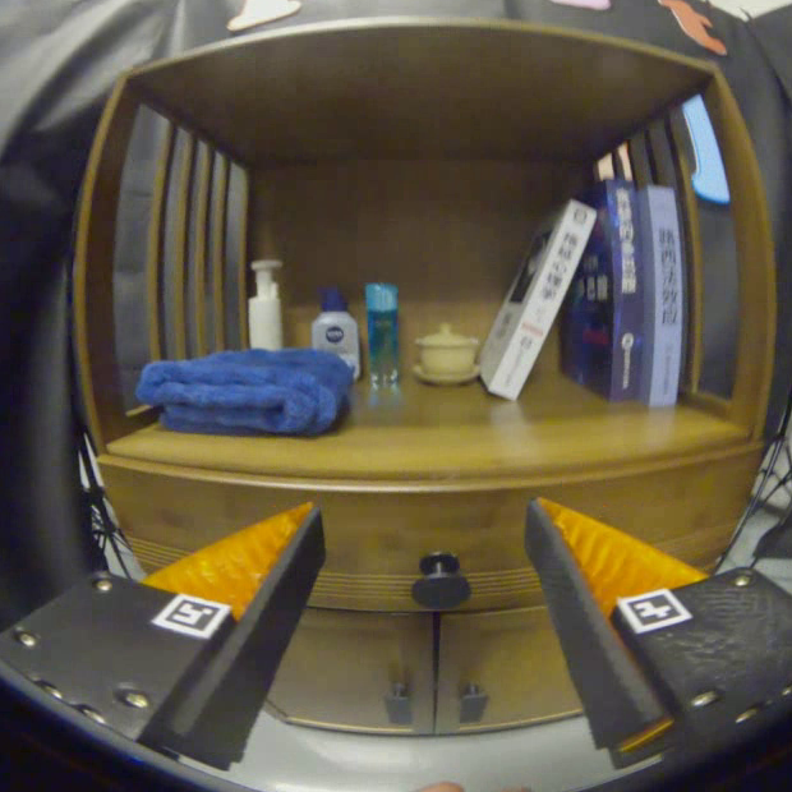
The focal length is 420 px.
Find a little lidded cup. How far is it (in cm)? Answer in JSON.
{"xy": [449, 353], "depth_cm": 49.0}
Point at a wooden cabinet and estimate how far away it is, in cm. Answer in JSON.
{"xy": [113, 257], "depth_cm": 27.0}
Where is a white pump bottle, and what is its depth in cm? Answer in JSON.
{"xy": [263, 308], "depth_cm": 50.3}
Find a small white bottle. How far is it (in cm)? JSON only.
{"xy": [336, 337], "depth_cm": 52.6}
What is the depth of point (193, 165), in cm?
38.2
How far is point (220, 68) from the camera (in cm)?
25.6
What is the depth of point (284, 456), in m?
0.28
